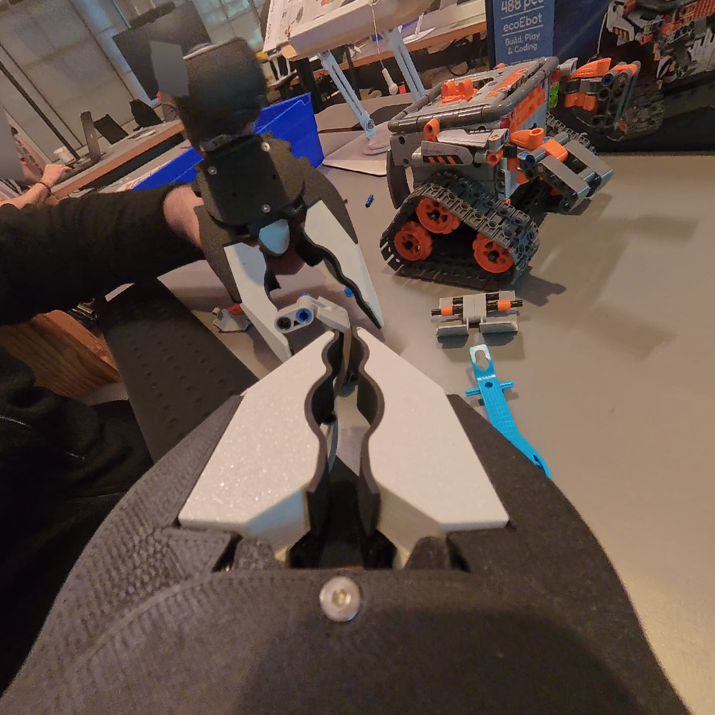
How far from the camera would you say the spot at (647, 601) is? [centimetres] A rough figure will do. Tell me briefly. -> The spot at (647, 601) has a depth from the camera of 14cm.
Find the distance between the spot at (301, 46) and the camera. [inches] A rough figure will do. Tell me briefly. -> Seen from the camera, the spot at (301, 46) lies at a depth of 20in.
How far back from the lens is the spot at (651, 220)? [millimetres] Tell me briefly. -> Looking through the camera, the spot at (651, 220) is about 275mm away.
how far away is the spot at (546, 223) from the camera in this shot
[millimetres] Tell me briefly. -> The distance from the camera to the spot at (546, 223) is 314mm.
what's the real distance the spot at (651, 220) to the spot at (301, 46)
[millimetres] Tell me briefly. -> The distance separating the spot at (651, 220) and the spot at (301, 46) is roughly 531mm.
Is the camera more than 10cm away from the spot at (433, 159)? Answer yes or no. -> Yes
